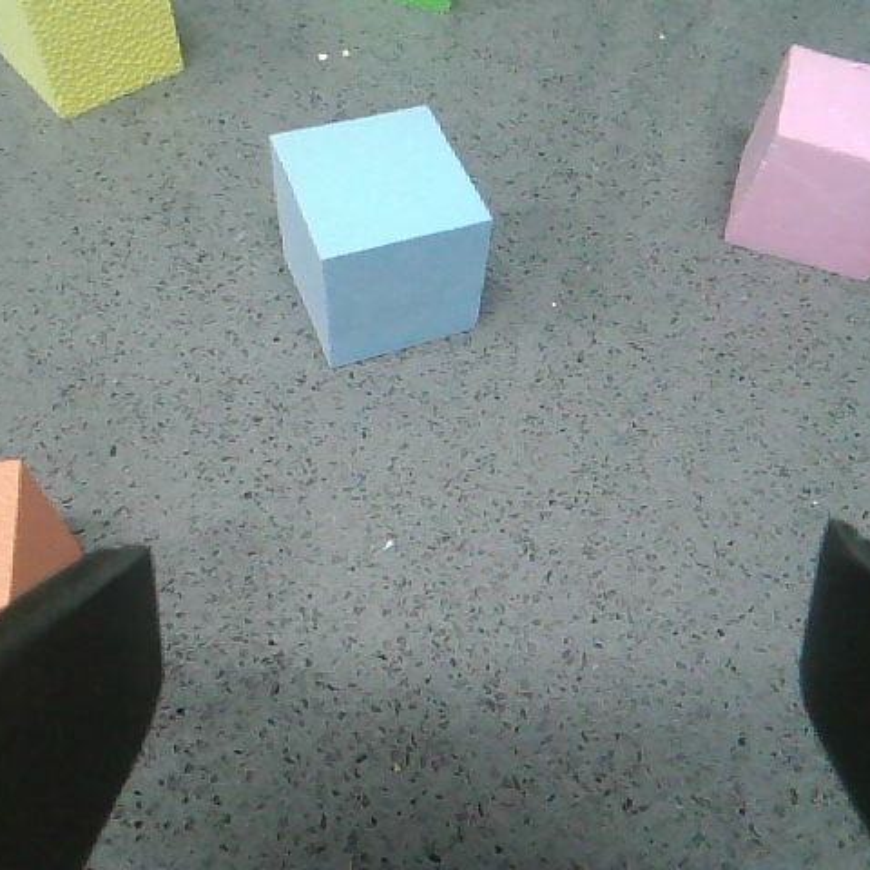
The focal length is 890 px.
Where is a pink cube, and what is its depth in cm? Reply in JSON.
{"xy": [838, 162], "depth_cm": 33.7}
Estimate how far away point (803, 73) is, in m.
0.358
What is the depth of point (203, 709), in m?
0.260
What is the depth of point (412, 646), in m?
0.276
